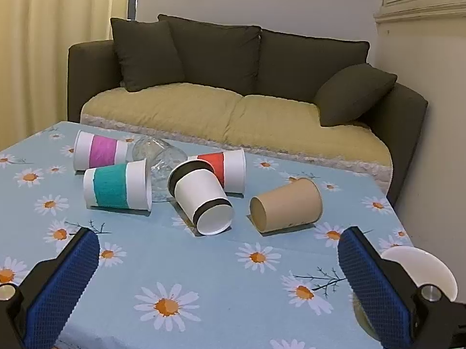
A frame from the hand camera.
The longest side of the black-banded paper cup at 194,185 is approximately 0.11 m.
A gripper closing on the black-banded paper cup at 194,185 needs an opening of about 0.06 m.
